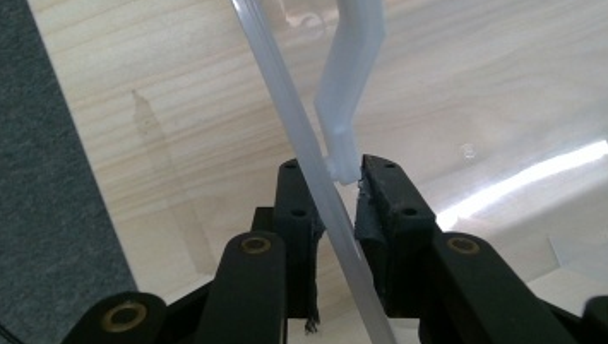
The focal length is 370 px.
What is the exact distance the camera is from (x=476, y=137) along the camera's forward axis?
174 millimetres

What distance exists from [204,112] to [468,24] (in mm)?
130

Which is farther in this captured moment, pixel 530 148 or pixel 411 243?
pixel 530 148

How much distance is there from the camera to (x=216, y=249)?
16.9cm

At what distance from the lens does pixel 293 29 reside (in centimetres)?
17.2

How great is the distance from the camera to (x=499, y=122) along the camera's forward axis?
0.17 meters

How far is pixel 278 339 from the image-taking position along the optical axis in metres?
0.05

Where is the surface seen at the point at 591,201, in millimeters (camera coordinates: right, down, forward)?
(138, 14, 176)

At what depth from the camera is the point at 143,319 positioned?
0.198ft

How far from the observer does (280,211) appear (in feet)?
0.28

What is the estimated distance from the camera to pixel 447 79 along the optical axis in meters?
0.17

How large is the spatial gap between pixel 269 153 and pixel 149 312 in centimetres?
11.3

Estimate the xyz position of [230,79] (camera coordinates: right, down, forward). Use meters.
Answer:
(-0.034, -0.042, 0.170)

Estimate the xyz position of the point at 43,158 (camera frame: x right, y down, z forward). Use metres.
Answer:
(-0.528, -0.028, 0.750)

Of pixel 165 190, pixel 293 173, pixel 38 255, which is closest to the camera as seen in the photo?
pixel 293 173

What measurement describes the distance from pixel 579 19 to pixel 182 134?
0.20 metres

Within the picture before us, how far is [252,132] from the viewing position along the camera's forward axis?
17.0 centimetres

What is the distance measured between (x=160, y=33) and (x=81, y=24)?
36 millimetres

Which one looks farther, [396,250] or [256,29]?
[256,29]

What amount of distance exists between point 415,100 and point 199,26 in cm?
10.5

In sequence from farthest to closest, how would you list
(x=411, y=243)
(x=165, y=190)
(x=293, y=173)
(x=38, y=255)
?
(x=38, y=255)
(x=165, y=190)
(x=293, y=173)
(x=411, y=243)

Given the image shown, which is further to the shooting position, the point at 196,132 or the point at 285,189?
the point at 196,132

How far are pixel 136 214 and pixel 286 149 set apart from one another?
0.243 ft
